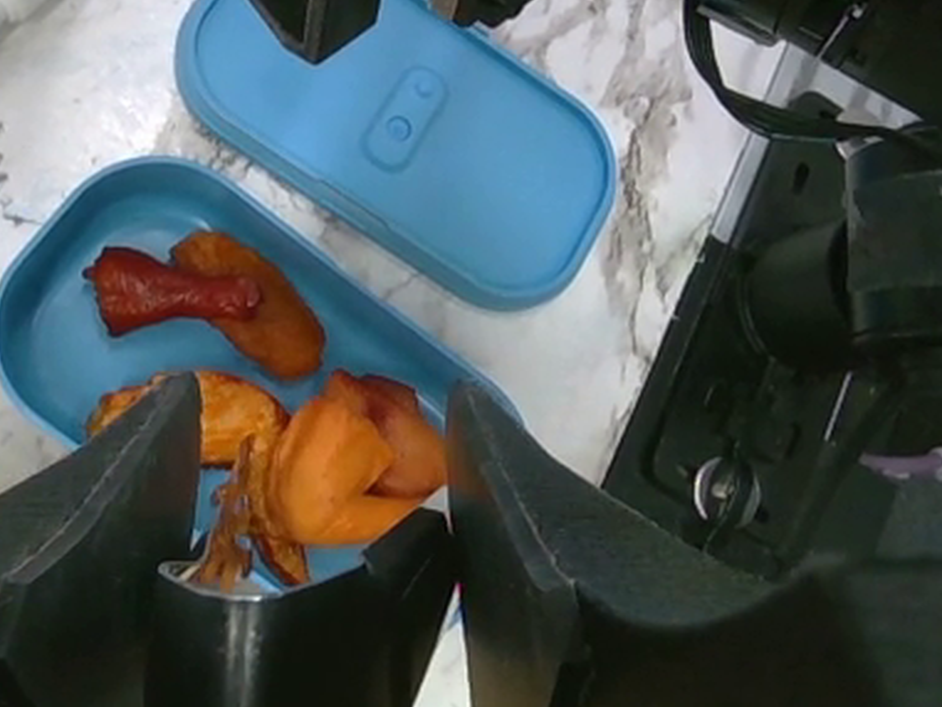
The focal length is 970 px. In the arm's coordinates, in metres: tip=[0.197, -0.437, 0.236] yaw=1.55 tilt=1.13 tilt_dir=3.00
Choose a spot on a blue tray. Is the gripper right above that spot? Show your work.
Blue tray: at (58, 359)
Where the gripper would land: (196, 467)
Gap right in the picture ~ -0.051 m
Gap up in the picture ~ 0.036 m
Picture right, in the arm's axes = (cos(yaw), sin(yaw)) = (cos(1.55), sin(1.55)) = (0.021, 1.000)
Picture up, in the arm's axes = (-sin(yaw), cos(yaw)) = (-1.000, 0.021)
Move = gap right * picture right + gap up * picture up = -0.051 * (0.021, 1.000) + 0.036 * (-1.000, 0.021) = (-0.037, -0.050) m
Goal = tip + move = (0.197, -0.437) + (-0.037, -0.050) = (0.160, -0.487) m
Distance to move = sqrt((-0.037)**2 + (-0.050)**2) = 0.062 m
Lined up (within 0.02 m)? 0.062 >= 0.02, so no
